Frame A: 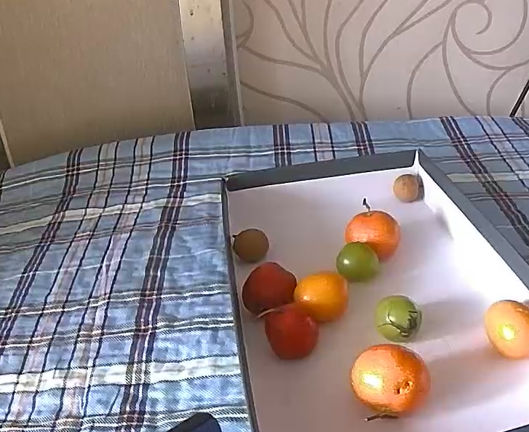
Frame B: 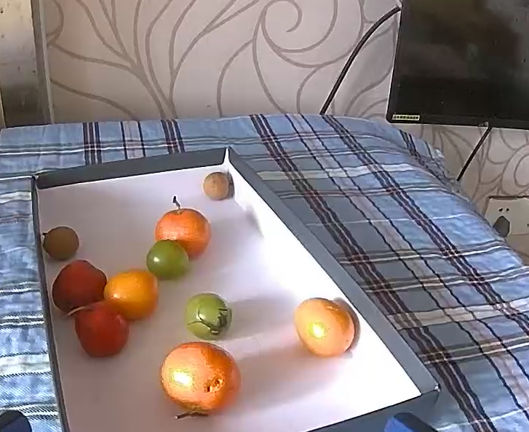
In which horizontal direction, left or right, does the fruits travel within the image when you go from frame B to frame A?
Right.
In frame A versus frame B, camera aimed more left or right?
Left.
